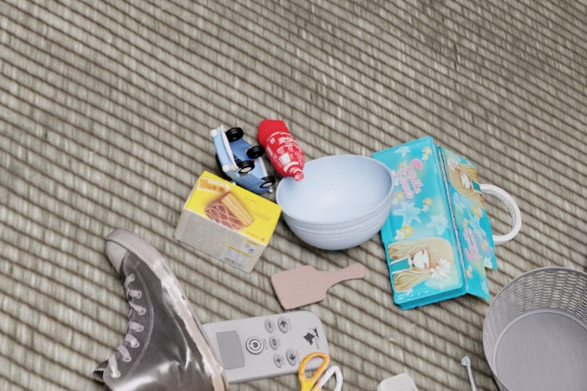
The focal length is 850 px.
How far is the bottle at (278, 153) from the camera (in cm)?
109.4
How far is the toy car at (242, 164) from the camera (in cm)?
104.6
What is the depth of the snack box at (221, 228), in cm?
102.9
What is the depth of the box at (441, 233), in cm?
113.1
